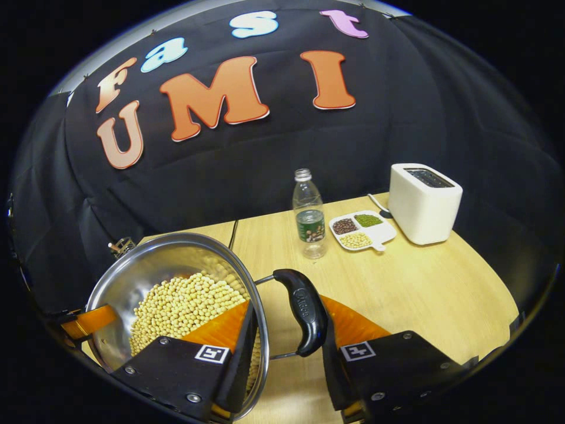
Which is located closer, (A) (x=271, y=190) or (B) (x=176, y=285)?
(B) (x=176, y=285)

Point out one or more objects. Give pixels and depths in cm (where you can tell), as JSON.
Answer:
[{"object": "water bottle", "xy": [310, 218]}, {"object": "toaster", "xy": [425, 203], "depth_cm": 30.5}]

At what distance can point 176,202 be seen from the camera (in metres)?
0.69

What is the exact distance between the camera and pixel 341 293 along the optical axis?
12.40 inches

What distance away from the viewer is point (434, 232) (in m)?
0.33

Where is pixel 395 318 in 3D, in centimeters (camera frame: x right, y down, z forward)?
(19.6, 20.7, 22.9)

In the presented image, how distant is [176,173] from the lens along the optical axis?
24.38 inches

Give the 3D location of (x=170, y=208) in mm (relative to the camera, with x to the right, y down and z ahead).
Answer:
(-475, -19, 701)

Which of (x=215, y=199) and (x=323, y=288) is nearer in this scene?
(x=323, y=288)

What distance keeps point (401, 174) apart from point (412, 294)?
0.32 m

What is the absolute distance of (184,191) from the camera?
2.171 ft

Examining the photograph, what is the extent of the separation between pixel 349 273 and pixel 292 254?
0.492 ft

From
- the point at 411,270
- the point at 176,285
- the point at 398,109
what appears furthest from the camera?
the point at 398,109

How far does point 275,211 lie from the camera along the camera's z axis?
0.75 meters

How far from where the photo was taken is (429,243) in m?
0.34

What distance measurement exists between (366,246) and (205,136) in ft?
2.03

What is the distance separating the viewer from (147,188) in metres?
0.64

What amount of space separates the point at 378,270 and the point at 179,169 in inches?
28.38
